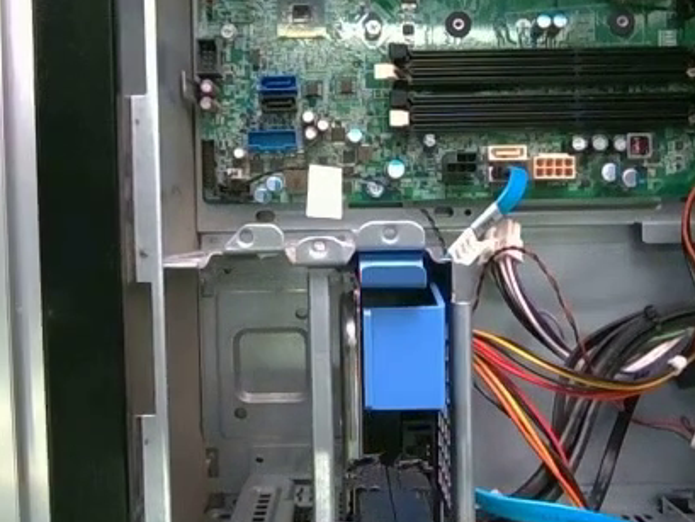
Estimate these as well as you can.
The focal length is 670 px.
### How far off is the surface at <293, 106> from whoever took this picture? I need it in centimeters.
Around 30.4 cm.

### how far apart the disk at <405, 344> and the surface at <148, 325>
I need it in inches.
Around 2.5 in.

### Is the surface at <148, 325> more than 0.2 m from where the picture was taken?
Nope.

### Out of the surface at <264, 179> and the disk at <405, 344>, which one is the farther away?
The surface at <264, 179>.

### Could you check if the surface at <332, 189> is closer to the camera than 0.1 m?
Nope.

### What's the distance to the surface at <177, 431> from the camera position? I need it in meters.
Around 0.270 m.

